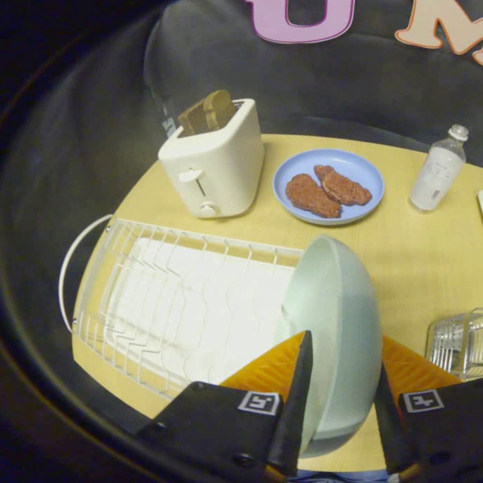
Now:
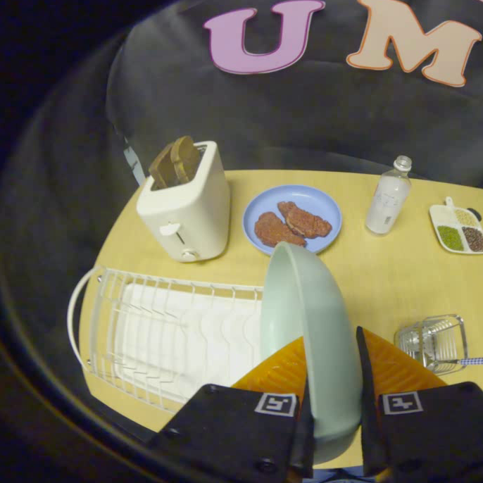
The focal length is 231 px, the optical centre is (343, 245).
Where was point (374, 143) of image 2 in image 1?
[420, 121]
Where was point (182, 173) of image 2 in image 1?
[213, 122]
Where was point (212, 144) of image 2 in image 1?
[249, 101]
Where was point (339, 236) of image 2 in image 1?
[379, 207]
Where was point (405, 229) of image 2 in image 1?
[451, 210]
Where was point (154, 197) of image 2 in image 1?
[179, 143]
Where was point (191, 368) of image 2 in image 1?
[184, 338]
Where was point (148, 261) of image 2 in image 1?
[163, 218]
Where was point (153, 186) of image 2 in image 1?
[180, 135]
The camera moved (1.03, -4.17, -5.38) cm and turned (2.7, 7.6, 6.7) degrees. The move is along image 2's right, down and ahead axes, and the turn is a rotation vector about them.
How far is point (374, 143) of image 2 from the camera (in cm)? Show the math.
Match in image 1: (420, 121)
Lens distortion: too large to triangulate
Estimated depth ≈ 64.2 cm
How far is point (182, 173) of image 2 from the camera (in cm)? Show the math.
Match in image 1: (213, 122)
Lens distortion: too large to triangulate
Estimated depth ≈ 30.7 cm
